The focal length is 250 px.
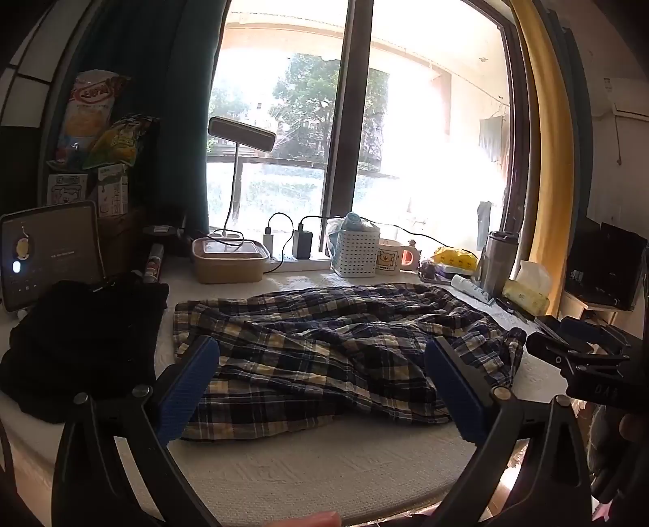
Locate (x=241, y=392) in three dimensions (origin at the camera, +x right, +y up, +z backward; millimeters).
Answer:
(-70, -109, -191)

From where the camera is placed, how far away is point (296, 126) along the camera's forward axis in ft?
2.226

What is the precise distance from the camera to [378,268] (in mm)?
650

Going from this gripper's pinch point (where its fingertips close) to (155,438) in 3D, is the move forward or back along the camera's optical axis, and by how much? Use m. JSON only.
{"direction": "back", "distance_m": 0.088}

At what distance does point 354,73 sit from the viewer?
1.865 ft

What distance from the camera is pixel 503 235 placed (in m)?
0.501

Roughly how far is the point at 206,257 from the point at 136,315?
210 millimetres

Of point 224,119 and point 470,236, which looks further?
point 470,236

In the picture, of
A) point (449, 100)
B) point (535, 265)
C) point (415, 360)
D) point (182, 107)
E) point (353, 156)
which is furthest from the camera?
point (449, 100)

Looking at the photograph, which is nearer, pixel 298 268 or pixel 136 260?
pixel 136 260

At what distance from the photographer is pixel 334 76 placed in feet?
2.087

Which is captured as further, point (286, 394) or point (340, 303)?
point (340, 303)

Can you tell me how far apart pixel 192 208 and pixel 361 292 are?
42.7cm

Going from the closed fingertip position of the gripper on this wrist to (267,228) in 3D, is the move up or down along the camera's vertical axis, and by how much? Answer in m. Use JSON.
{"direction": "up", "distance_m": 0.133}

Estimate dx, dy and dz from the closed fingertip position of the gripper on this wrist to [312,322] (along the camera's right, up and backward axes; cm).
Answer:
(-1.4, -4.4, -22.5)

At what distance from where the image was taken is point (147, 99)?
0.438 m

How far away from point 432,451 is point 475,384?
0.574 ft

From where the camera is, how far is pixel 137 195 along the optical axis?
1.504 feet

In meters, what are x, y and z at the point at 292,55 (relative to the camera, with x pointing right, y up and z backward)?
(-0.093, 0.683, -0.579)

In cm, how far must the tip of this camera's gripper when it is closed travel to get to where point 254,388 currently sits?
11.4

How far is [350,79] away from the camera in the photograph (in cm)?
57.5

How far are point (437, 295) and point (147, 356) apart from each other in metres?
0.510

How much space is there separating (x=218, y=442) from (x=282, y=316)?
239mm

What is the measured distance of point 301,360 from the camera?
0.236m

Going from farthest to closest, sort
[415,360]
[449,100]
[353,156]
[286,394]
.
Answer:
[449,100]
[353,156]
[415,360]
[286,394]

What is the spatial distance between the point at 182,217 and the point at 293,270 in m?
0.297

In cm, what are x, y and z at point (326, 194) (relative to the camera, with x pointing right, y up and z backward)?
(1.5, 21.9, -71.6)
